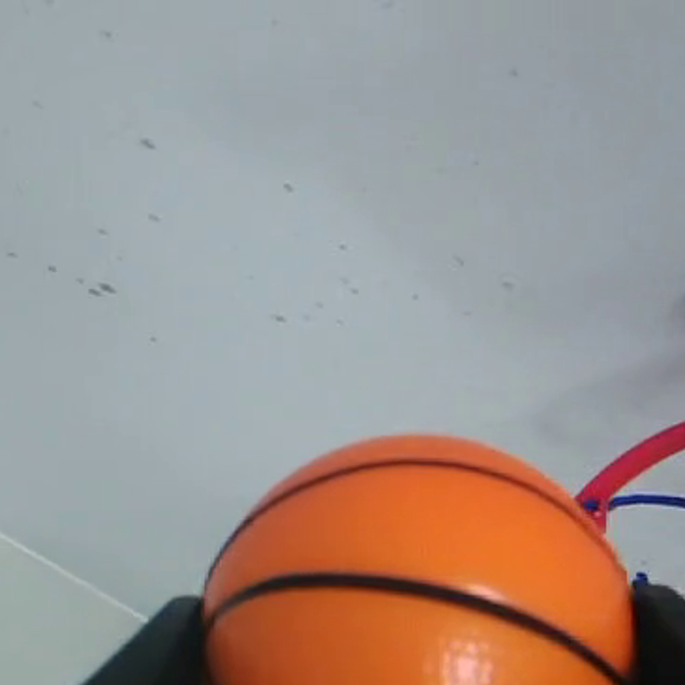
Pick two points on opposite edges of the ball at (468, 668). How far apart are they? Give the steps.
Actual size ~ 4.8 cm
Edges: (207, 668), (631, 668)
Apparent size = 631 - 207 = 424 px
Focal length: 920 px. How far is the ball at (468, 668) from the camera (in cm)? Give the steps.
Depth = focal length * actual size / apparent size = 920 * 4.8 / 424 = 10.4 cm
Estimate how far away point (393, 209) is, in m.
0.230
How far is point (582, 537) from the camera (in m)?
0.111
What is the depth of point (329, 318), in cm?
28.6
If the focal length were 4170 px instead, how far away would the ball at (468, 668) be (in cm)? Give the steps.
Depth = focal length * actual size / apparent size = 4170 * 4.8 / 424 = 47.2 cm
